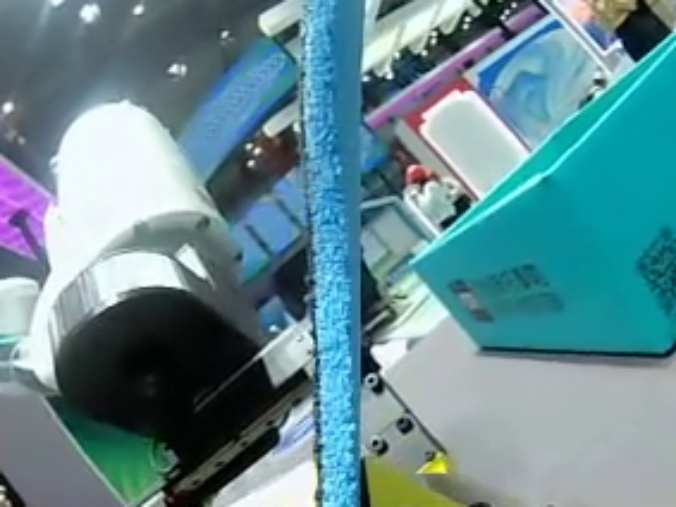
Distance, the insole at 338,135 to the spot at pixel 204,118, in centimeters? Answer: My estimate is 839 cm.
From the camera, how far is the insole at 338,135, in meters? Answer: Close to 0.07 m.
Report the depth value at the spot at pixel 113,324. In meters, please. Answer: 0.16 m.
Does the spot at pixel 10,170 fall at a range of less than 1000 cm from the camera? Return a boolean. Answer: true
